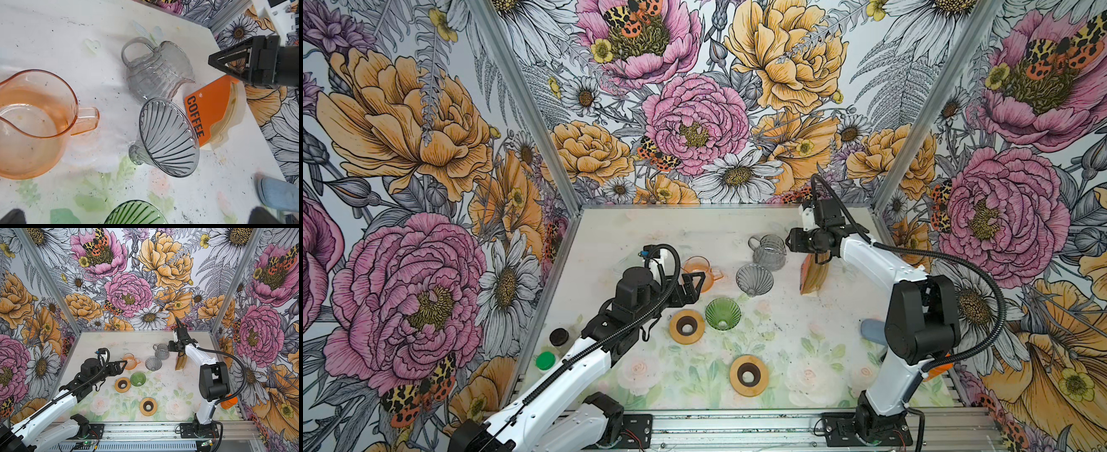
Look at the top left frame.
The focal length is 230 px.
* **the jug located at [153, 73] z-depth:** 0.400 meters.
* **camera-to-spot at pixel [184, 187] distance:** 0.419 meters.
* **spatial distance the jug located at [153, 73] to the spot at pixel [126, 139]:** 0.115 meters.
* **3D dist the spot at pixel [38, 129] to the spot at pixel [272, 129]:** 0.707 meters.
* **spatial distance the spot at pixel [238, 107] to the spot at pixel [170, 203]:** 0.234 meters.
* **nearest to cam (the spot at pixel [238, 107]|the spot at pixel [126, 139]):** The spot at pixel [126, 139].
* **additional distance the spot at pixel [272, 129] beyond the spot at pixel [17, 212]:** 0.667 meters.
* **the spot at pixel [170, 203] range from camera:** 0.385 meters.
